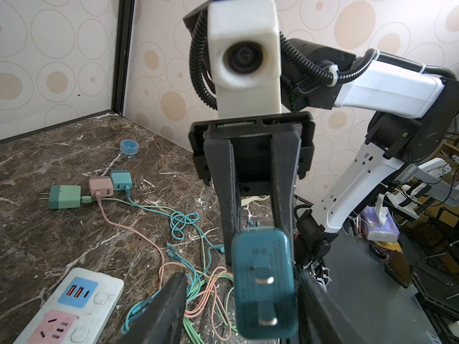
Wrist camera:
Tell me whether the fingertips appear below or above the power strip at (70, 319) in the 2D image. The fingertips appear above the power strip at (70, 319) in the 2D image.
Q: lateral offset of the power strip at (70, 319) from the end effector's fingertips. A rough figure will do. Should be 221 mm left.
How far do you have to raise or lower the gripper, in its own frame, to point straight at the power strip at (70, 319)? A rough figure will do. I'd say 186 mm down.
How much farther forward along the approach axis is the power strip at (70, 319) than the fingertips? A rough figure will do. Close to 85 mm.
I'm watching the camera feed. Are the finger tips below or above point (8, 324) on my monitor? In the image, the finger tips are above point (8, 324).
